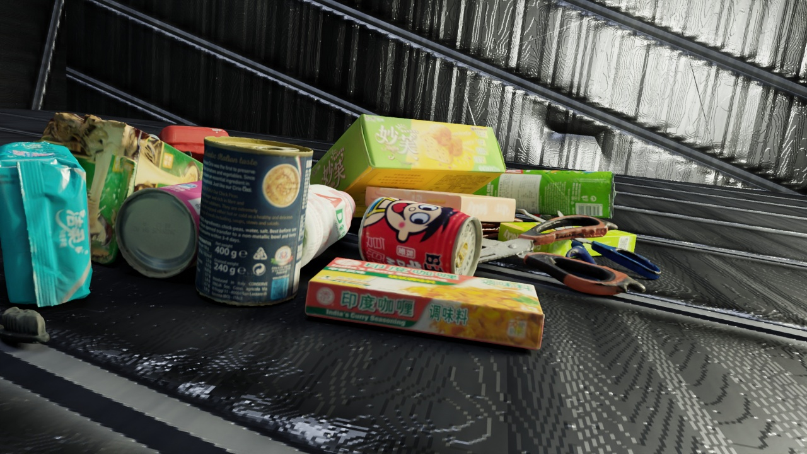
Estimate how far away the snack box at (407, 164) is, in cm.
75.4
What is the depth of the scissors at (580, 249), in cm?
63.5
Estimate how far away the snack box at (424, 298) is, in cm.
41.0
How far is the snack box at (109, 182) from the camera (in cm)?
51.8
